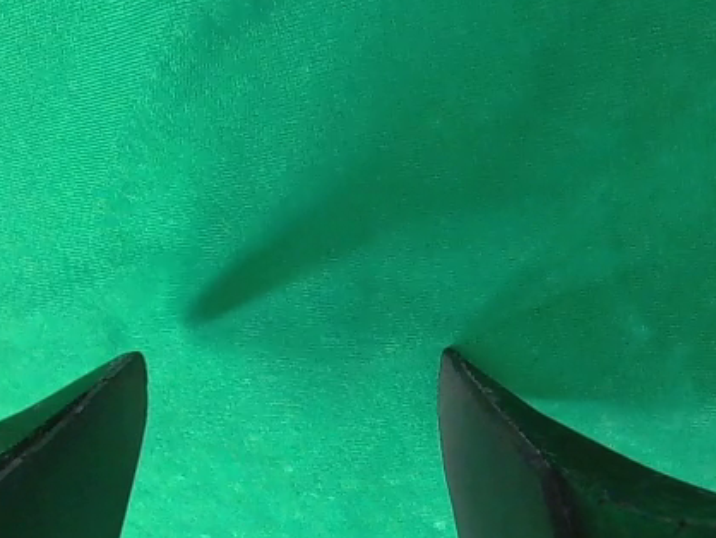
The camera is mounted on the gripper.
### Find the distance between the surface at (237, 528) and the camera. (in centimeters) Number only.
19.4

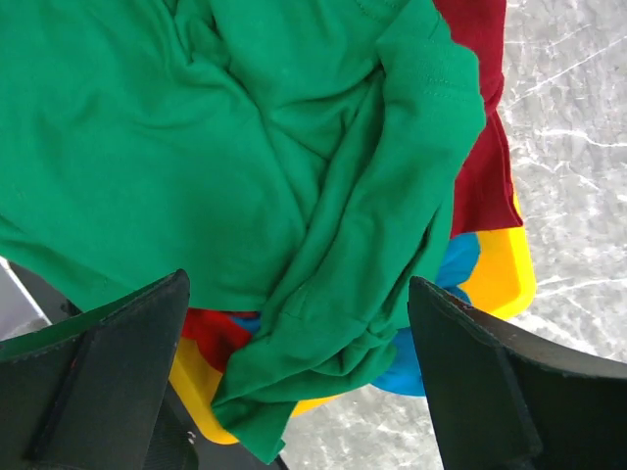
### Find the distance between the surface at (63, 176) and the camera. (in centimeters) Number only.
19.9

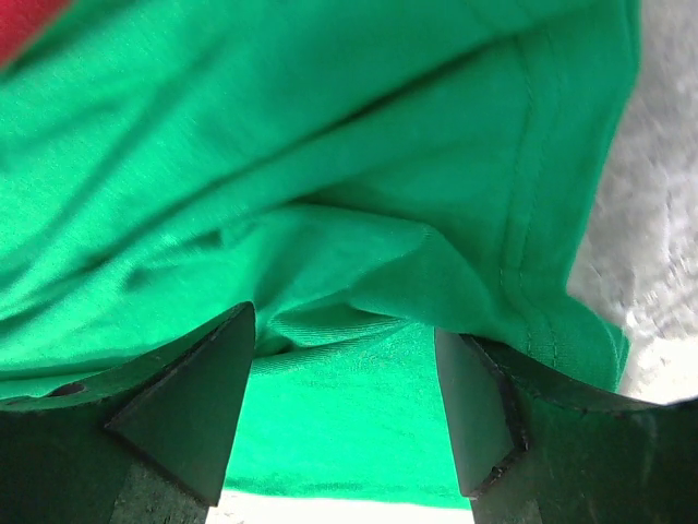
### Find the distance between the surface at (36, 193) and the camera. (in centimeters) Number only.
14.4

